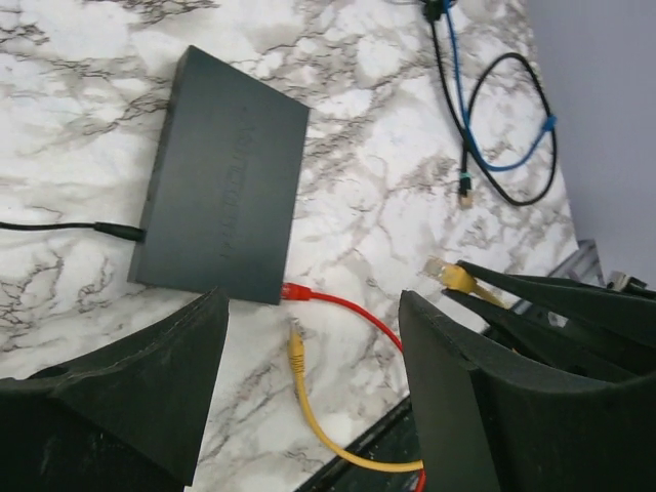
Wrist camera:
**Of the spot at pixel column 194, row 377 and the spot at pixel column 492, row 252, which one is farther from the camera?
Options: the spot at pixel column 492, row 252 | the spot at pixel column 194, row 377**
the spot at pixel column 492, row 252

**What depth does the camera see the spot at pixel column 230, row 236 at?
Options: 383 millimetres | 135 millimetres | 191 millimetres | 271 millimetres**
271 millimetres

**What's the distance to the spot at pixel column 520, row 50 from the camera position?
Options: 607 millimetres | 332 millimetres**
607 millimetres

**Depth reading at the spot at pixel column 74, row 391?
Options: 112 millimetres | 208 millimetres | 61 millimetres**
61 millimetres

**I'm checking: the spot at pixel column 537, row 369 further than 200 millimetres from the camera?
Options: Yes | No**
No

**Quick one: depth of the spot at pixel column 522, row 191?
Options: 302 millimetres | 579 millimetres**
579 millimetres

